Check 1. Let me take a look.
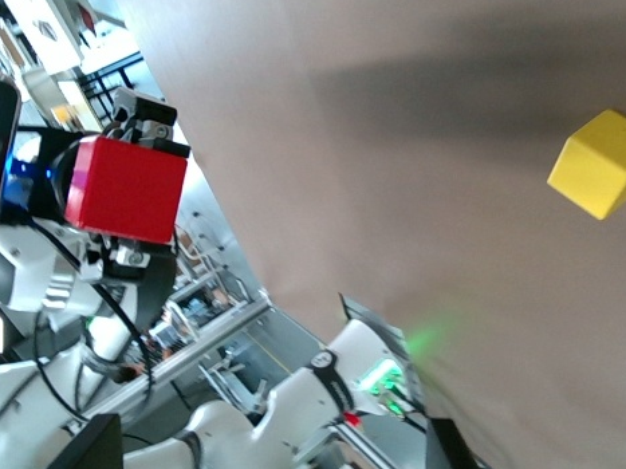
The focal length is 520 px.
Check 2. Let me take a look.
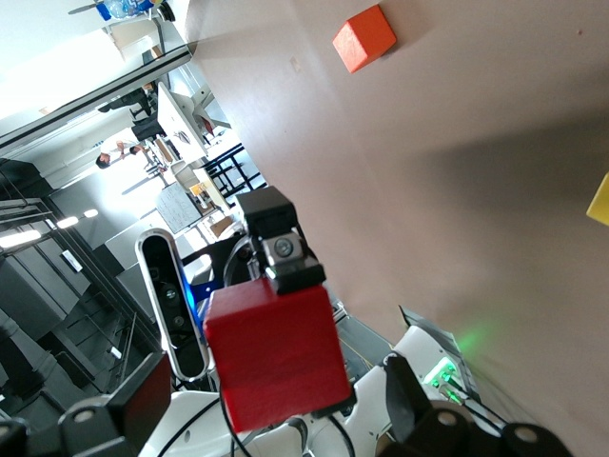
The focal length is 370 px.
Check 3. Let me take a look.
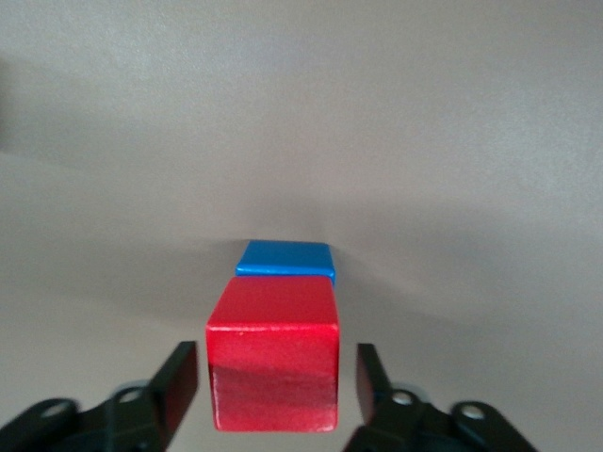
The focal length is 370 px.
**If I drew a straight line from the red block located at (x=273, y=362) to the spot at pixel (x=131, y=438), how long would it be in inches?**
2.3 in

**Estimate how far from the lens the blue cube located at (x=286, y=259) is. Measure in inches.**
7.7 in

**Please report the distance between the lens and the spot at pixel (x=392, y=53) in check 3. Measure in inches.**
8.0 in

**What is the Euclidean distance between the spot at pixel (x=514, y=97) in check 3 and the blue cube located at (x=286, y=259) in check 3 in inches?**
6.3 in

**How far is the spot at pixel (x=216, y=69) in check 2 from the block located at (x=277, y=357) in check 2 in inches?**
45.6 in

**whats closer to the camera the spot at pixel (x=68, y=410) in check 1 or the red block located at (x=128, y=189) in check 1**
the red block located at (x=128, y=189) in check 1

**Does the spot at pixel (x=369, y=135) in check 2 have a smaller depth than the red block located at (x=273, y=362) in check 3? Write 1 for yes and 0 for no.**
0

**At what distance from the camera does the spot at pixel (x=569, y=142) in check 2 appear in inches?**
13.5 in

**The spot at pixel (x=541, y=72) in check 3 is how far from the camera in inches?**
8.1 in

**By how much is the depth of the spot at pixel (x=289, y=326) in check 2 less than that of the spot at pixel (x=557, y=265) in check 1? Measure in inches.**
14.3 in

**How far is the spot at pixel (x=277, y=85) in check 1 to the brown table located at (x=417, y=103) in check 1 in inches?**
12.5 in

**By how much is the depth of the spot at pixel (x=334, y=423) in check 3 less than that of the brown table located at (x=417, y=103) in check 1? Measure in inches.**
16.1 in

